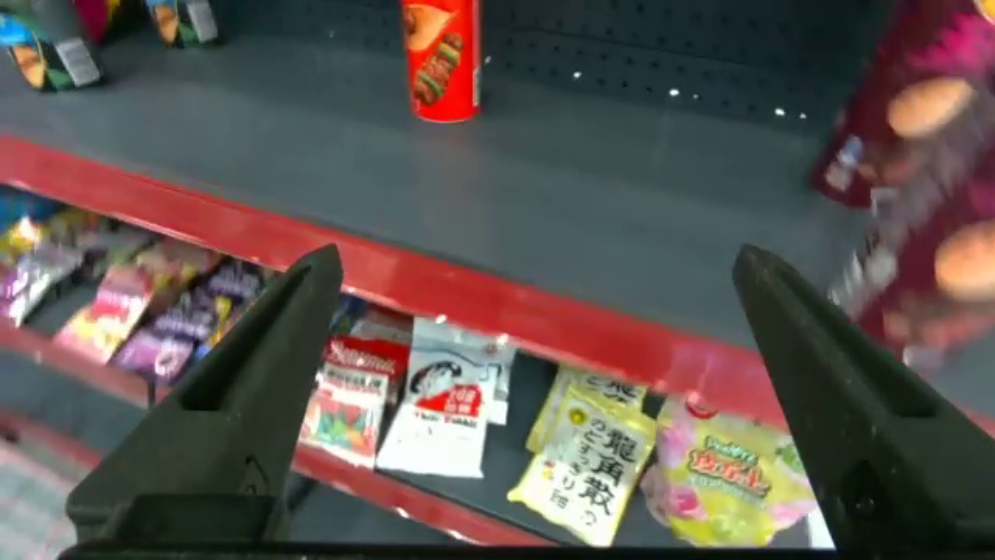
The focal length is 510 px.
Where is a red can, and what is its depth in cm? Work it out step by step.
Pixel: (429, 25)
Edges: (408, 61), (479, 61)
Size in the image = 479 − 408 = 71 px
Real size ≈ 6.2 cm
Depth = focal length × real size / size in the image = 510 × 6.2 / 71 = 44.5 cm
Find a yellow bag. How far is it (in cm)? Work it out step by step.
Pixel: (576, 487)
Edges: (557, 523), (622, 406)
Size in the image = √((622 − 557)² + (523 − 406)²) = 134 px
Real size ≈ 18.2 cm
Depth = focal length × real size / size in the image = 510 × 18.2 / 134 = 69.3 cm
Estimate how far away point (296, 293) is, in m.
0.10
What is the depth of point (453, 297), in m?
0.33
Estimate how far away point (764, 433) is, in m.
0.52
